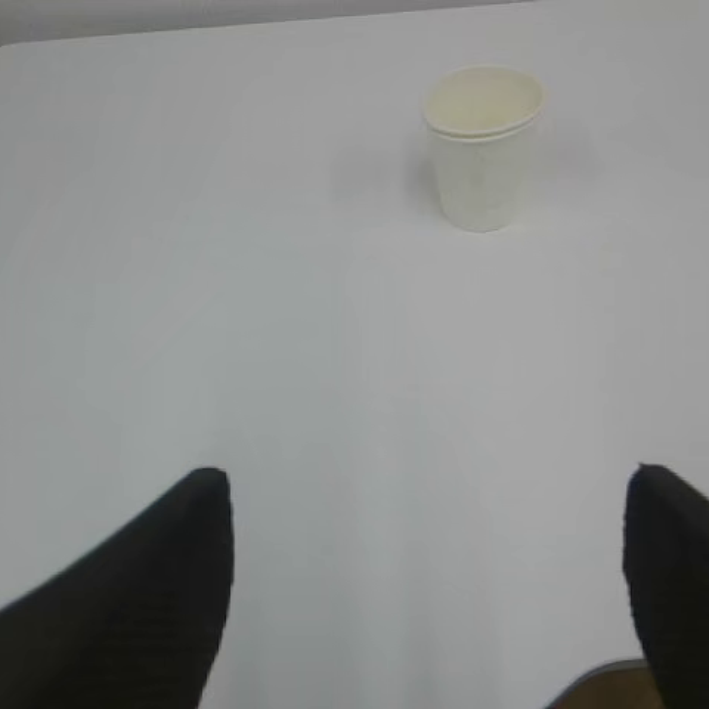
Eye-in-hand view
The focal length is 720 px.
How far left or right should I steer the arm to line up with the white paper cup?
right by 1.5in
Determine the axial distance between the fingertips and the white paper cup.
15.6in
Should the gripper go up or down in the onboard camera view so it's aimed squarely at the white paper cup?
up
